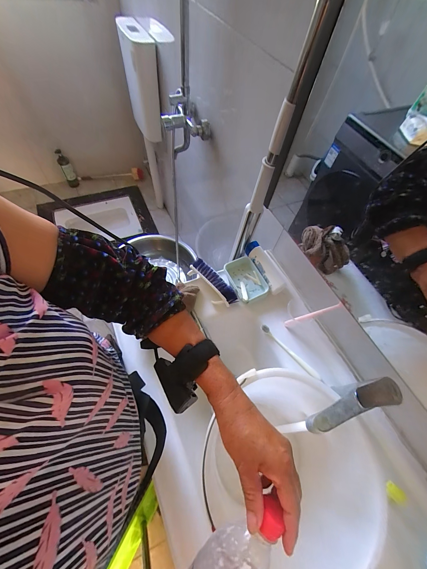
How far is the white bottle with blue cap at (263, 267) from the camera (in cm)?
64.6
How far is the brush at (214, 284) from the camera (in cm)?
61.0
